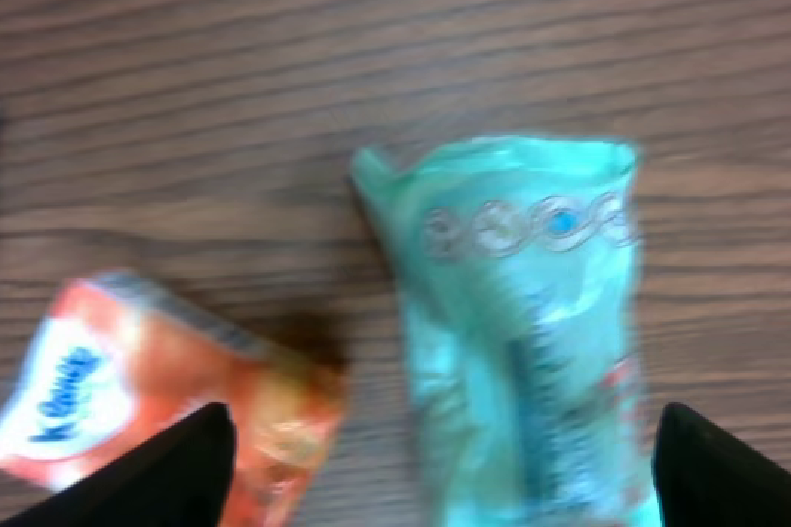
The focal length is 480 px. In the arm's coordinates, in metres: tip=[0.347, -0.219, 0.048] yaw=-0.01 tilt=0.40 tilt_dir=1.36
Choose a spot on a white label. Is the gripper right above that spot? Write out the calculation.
White label: at (70, 408)
Where the gripper would land: (408, 363)
Error right in the picture ≈ -0.083 m
Error up in the picture ≈ -0.004 m
Picture right, in the arm's axes = (cos(yaw), sin(yaw)) = (cos(-0.01), sin(-0.01)) = (1.000, -0.010)
Picture up, in the arm's axes = (-sin(yaw), cos(yaw)) = (0.010, 1.000)
Move = error right × picture right + error up × picture up = -0.083 × (1.000, -0.010) + (-0.004) × (0.010, 1.000) = (-0.083, -0.003) m
Goal = tip + move = (0.347, -0.219) + (-0.083, -0.003) = (0.264, -0.222) m
Distance to move = √((-0.083)² + (-0.003)²) = 0.083 m
Lined up (within 0.02 m)? 0.083 ≥ 0.02, so no
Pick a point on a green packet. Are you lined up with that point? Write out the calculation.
Green packet: at (502, 220)
Where the gripper would land: (408, 363)
Error right in the picture ≈ 0.020 m
Error up in the picture ≈ 0.042 m
Picture right, in the arm's axes = (cos(yaw), sin(yaw)) = (cos(-0.01), sin(-0.01)) = (1.000, -0.010)
Picture up, in the arm's axes = (-sin(yaw), cos(yaw)) = (0.010, 1.000)
Move = error right × picture right + error up × picture up = 0.020 × (1.000, -0.010) + 0.042 × (0.010, 1.000) = (0.020, 0.042) m
Goal = tip + move = (0.347, -0.219) + (0.020, 0.042) = (0.367, -0.177) m
Distance to move = √(0.020² + 0.042²) = 0.047 m
Lined up (within 0.02 m)? 0.047 ≥ 0.02, so no
